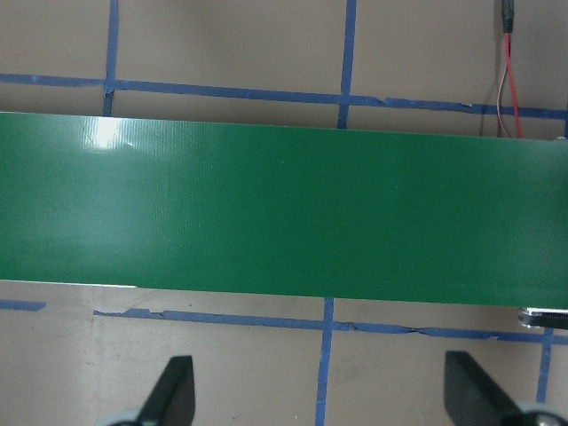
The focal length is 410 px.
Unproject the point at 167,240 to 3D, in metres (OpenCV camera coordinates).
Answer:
(-0.106, 0.025, 0.368)

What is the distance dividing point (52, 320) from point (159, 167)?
0.23 metres

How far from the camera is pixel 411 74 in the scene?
0.42 meters

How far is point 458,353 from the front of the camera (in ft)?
0.46

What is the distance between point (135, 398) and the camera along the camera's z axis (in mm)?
451

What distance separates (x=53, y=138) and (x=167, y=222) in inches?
4.87

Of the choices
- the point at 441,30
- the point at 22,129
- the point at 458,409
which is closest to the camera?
the point at 458,409

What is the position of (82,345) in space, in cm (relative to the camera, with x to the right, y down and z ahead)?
(-22.1, 14.4, 44.7)

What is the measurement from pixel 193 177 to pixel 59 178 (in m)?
0.12

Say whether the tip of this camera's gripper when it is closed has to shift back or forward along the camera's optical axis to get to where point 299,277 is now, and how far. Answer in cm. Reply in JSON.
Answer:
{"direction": "forward", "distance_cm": 20.8}

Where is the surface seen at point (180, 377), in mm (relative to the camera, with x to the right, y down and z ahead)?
(-33, 51, 129)

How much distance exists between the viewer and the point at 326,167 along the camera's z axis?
36.4 cm

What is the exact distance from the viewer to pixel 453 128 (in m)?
0.43

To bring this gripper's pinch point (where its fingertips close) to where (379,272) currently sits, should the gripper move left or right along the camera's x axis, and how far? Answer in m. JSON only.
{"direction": "right", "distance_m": 0.071}

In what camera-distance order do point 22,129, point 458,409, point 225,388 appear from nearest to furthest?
point 458,409 → point 22,129 → point 225,388

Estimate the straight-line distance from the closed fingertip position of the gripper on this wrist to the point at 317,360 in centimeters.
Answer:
30.6

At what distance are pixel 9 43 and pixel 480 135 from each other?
497 millimetres

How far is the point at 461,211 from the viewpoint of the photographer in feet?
1.20

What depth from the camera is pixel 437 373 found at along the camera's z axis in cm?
44.8

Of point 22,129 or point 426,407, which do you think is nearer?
point 22,129

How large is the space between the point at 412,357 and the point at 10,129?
452 mm

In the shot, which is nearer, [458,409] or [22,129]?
[458,409]

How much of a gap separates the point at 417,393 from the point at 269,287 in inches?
8.71

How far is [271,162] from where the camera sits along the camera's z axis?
1.194 ft

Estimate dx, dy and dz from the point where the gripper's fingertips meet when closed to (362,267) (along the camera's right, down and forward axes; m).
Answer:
(0.056, -0.009, 0.208)

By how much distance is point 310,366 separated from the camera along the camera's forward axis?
448mm
